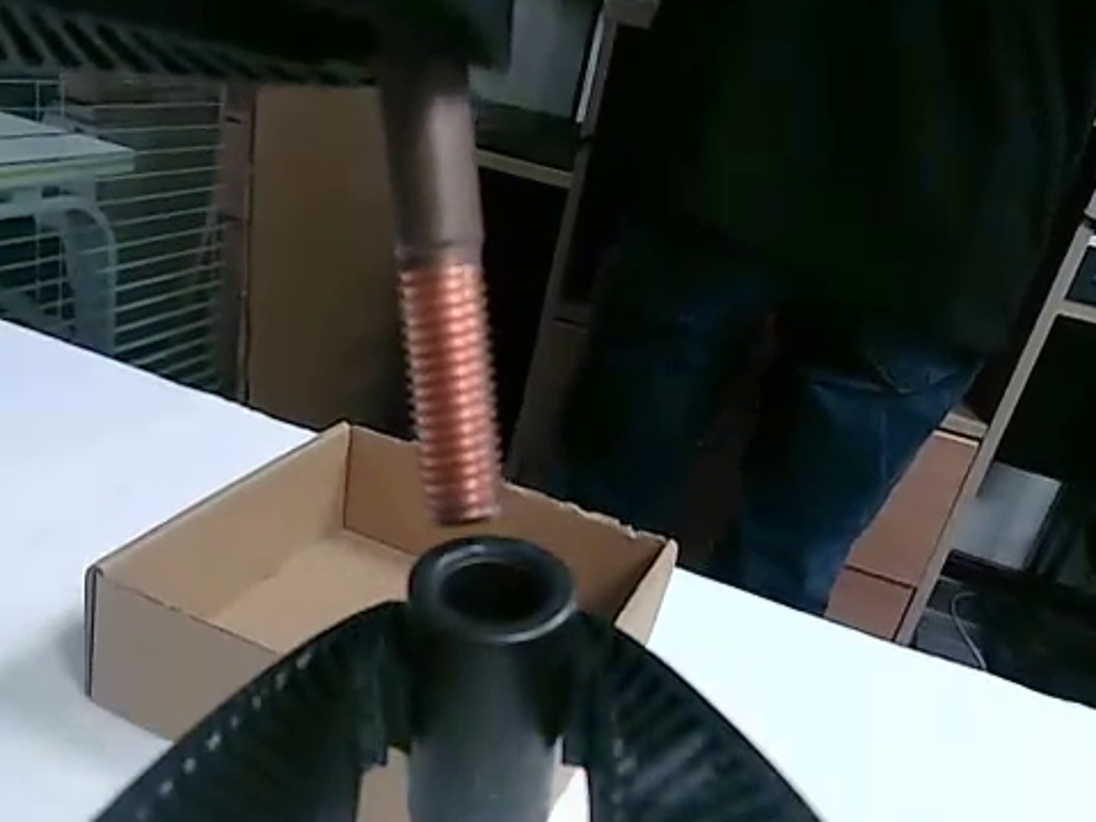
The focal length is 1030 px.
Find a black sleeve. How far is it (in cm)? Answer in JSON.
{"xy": [493, 724], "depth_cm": 12.6}
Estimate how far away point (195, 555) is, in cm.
37.2
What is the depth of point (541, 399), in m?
1.435
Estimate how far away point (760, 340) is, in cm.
98.8
